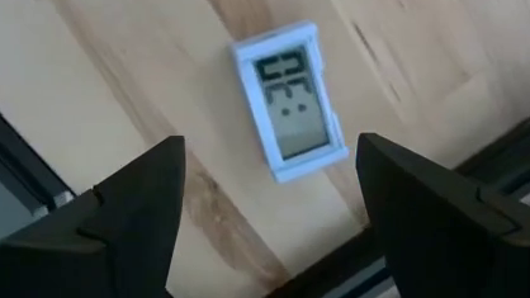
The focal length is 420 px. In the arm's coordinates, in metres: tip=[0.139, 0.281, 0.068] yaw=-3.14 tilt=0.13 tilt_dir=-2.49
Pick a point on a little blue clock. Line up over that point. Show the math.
Little blue clock: at (278, 57)
Spot straight below the gripper: (251, 92)
Gap right in the image ≈ 0.011 m
Gap up in the image ≈ 0.014 m
Image right, in the arm's axes = (cos(yaw), sin(yaw)) = (cos(-3.14), sin(-3.14)) = (-1.000, -0.002)
Image up, in the arm's axes = (-sin(yaw), cos(yaw)) = (0.002, -1.000)
Move = gap right × image right + gap up × image up = 0.011 × (-1.000, -0.002) + 0.014 × (0.002, -1.000) = (-0.011, -0.014) m
Target = tip + move = (0.139, 0.281) + (-0.011, -0.014) = (0.128, 0.267) m
Length of the move = √((-0.011)² + (-0.014)²) = 0.018 m
Already lined up (within 0.02 m)? 0.018 < 0.02, so yes
